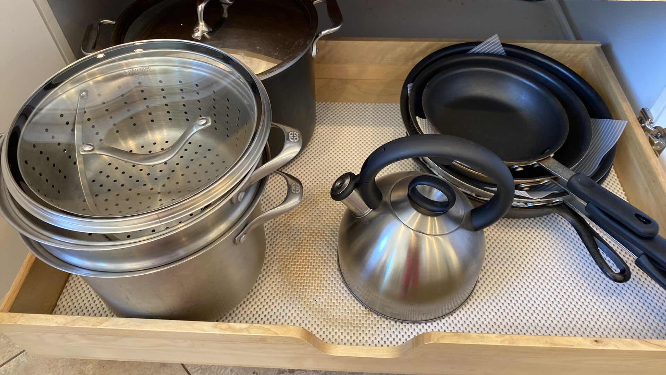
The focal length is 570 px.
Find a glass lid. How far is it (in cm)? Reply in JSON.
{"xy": [136, 133], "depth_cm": 64.6}
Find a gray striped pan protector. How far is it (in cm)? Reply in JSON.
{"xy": [599, 132], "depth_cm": 77.9}
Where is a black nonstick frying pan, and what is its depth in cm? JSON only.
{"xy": [499, 95], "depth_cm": 82.3}
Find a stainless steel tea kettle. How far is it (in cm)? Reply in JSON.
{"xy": [416, 229], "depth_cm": 59.8}
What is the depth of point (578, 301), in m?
0.710
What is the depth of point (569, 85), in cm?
83.1
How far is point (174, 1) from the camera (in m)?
0.756
